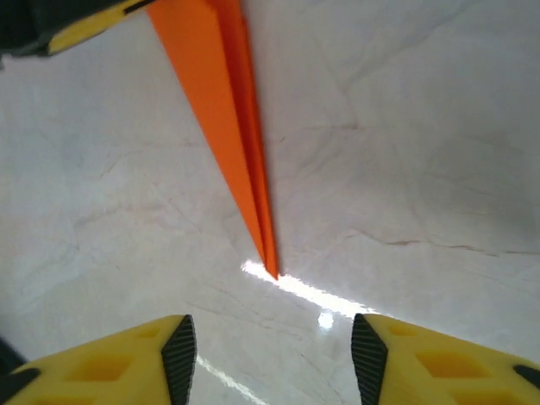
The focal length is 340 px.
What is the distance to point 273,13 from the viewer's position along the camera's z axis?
0.528 ft

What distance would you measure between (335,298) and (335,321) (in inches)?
0.47

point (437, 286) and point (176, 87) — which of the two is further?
point (176, 87)

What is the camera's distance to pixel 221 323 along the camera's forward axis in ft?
0.663

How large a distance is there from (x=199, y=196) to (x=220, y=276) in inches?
1.90

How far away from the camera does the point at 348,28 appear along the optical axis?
0.145 m

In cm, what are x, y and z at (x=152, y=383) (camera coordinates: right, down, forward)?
(-2.2, 3.5, 6.4)

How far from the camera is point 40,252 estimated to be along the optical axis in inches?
11.87

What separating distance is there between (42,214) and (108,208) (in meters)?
0.095

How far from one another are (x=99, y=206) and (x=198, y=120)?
0.114 metres

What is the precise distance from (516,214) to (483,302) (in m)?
0.036

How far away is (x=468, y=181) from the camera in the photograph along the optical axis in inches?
5.09

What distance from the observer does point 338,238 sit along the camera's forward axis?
158mm

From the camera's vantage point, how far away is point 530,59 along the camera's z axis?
0.379ft

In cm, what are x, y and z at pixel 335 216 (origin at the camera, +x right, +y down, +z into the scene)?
(3.1, 0.7, 15.8)

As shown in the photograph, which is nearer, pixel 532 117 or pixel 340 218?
pixel 532 117

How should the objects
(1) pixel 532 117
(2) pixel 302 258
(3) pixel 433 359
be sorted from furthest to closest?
(2) pixel 302 258, (1) pixel 532 117, (3) pixel 433 359

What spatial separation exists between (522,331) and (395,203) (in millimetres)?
66

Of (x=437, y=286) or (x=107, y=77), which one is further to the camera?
(x=107, y=77)

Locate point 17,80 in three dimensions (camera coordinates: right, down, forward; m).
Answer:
(-0.216, -0.105, 0.286)

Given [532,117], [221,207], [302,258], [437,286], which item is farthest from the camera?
[221,207]

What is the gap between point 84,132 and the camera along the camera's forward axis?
24.7 centimetres

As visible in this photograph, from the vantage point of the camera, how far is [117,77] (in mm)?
222
